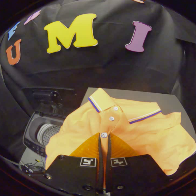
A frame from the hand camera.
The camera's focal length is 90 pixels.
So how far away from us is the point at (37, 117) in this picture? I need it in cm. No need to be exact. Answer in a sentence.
Seen from the camera, the point at (37, 117) lies at a depth of 45 centimetres.
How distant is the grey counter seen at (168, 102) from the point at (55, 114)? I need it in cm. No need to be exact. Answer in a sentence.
The direct distance between the point at (55, 114) and the grey counter seen at (168, 102) works out to 54 centimetres.
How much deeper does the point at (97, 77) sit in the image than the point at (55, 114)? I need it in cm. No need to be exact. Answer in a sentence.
Seen from the camera, the point at (97, 77) lies further off than the point at (55, 114) by about 19 centimetres.
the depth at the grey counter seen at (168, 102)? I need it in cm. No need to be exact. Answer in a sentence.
From the viewpoint of this photo, the grey counter seen at (168, 102) is 23 centimetres away.
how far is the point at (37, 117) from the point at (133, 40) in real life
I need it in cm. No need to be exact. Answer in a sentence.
Measured point to point, the point at (133, 40) and the point at (37, 117) are 83 centimetres apart.
